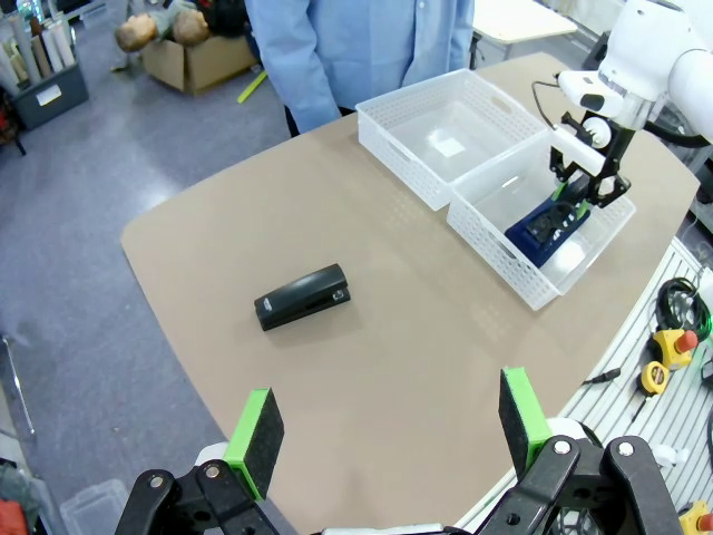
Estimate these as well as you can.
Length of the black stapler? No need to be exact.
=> 11 cm
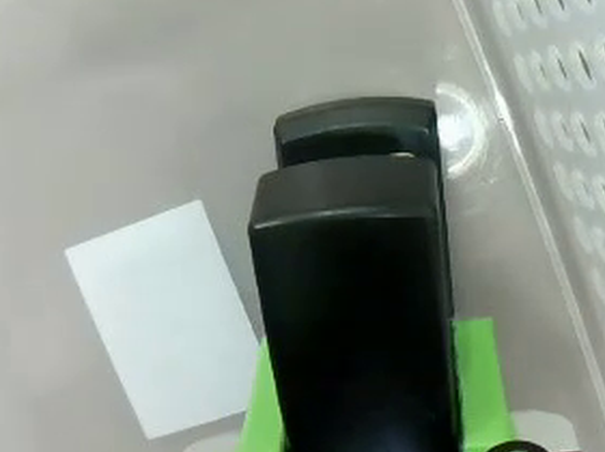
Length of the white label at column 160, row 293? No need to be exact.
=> 5 cm
